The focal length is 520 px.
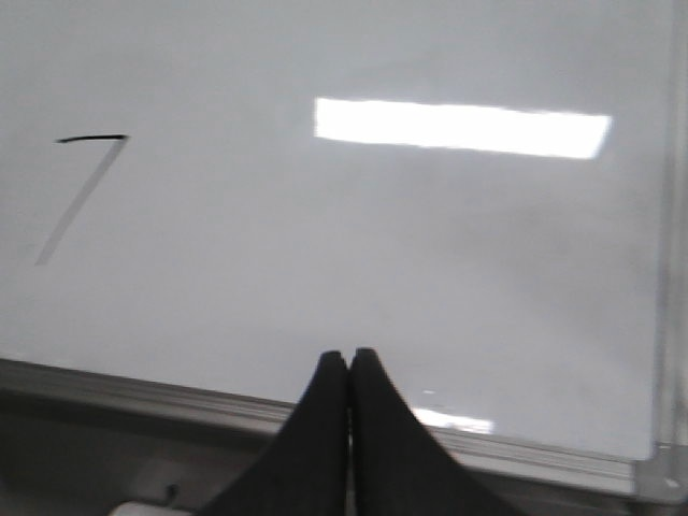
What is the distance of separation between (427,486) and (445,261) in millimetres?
263

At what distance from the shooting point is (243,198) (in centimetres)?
34.1

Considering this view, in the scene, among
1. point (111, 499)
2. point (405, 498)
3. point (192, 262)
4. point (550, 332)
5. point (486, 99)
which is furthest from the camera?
point (111, 499)

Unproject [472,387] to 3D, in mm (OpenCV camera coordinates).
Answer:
(71, 81, 302)

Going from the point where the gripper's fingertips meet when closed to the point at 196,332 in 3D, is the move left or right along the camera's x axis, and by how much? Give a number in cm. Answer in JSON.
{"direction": "left", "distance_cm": 9.3}

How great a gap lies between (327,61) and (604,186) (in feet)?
0.656

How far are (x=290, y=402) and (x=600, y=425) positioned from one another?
0.568 feet

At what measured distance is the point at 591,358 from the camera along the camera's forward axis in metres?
0.304

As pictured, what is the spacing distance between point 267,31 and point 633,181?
26.5 centimetres

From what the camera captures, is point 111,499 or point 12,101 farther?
point 111,499

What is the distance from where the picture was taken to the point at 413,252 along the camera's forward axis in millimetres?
326

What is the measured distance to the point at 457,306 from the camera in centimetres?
31.6

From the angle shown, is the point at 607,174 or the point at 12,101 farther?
the point at 12,101

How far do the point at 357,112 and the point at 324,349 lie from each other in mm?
159

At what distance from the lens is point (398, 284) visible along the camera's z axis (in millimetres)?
321

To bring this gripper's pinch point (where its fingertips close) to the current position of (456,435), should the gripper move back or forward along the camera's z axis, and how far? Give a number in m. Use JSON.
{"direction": "forward", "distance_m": 0.177}

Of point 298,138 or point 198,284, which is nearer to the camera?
point 198,284

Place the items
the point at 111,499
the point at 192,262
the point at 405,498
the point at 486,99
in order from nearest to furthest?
the point at 405,498
the point at 192,262
the point at 486,99
the point at 111,499

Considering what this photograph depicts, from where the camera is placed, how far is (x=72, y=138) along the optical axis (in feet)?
1.183

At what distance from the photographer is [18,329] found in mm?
326

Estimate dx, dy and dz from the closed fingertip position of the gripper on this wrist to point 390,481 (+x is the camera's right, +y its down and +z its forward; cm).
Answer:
(0.5, -0.2, -5.0)

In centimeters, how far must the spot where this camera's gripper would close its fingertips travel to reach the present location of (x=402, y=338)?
19.8

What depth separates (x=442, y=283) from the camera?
32.0 centimetres

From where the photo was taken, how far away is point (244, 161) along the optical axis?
349mm

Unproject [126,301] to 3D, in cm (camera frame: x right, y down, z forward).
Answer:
(-13.7, 3.4, 32.7)

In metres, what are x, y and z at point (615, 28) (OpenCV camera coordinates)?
(0.181, -0.148, 0.360)

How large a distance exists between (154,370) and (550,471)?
230mm
